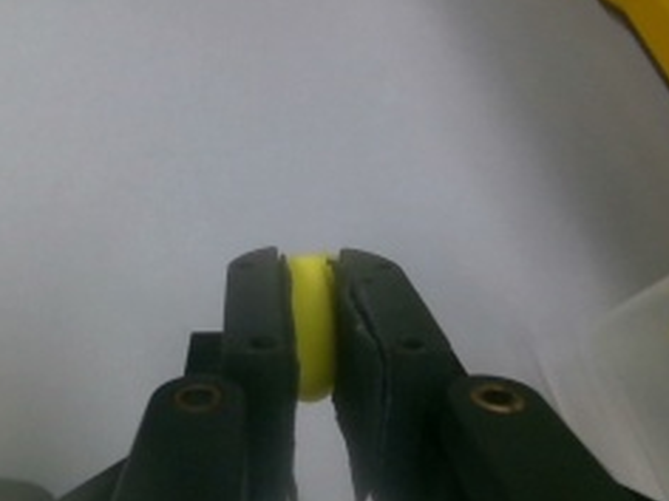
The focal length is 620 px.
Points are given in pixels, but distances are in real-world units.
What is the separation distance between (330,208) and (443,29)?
8.4cm

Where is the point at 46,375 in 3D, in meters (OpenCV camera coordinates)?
(-0.081, 0.035, 0.165)

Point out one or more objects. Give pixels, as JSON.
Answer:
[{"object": "small yellow disc", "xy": [307, 321]}]

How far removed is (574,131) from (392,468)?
170 millimetres

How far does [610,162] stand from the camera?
213 mm

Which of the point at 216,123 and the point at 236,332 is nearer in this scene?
the point at 236,332

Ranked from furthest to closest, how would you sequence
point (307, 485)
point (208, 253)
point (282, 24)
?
point (282, 24) → point (208, 253) → point (307, 485)

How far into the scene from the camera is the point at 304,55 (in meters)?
0.22

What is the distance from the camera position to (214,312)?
0.18 meters

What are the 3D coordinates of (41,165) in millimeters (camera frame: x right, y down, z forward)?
(-95, -28, 190)

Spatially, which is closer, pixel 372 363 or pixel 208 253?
pixel 372 363

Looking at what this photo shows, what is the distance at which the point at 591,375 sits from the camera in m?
0.18

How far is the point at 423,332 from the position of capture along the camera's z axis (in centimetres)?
8.0

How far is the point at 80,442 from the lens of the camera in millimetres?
159

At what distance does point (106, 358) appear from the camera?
169mm

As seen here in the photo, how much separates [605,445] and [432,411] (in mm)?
123

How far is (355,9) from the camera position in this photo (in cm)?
22.9

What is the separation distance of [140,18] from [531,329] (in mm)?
170
